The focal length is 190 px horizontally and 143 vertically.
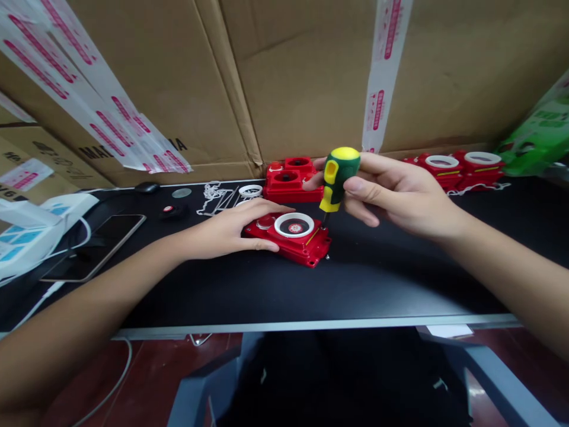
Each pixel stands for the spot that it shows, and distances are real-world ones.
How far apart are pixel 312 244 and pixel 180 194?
1.200 ft

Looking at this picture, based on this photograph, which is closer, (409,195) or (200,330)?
(409,195)

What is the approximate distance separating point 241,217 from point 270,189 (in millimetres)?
141

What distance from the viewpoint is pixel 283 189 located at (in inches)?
14.18

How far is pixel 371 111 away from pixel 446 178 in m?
0.22

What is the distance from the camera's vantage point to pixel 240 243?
0.25m

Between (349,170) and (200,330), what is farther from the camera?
(200,330)

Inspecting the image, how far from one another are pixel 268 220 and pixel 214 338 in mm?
993

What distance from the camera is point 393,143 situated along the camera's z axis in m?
0.40

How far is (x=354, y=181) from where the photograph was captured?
15.9 cm

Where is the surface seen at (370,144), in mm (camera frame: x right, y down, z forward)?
(188, -201, 402)

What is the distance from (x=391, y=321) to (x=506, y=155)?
50.4 centimetres

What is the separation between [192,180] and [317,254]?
1.329 feet

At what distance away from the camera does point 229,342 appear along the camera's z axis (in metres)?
0.85

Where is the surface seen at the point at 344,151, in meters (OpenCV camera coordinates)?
(0.048, -0.065, 0.147)

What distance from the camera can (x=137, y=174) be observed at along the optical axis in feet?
1.50

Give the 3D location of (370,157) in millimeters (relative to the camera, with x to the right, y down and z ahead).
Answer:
(78, -68, 167)

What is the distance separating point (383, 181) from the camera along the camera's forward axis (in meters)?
0.18

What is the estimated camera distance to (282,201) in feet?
1.21

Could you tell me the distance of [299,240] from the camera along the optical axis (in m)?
0.23
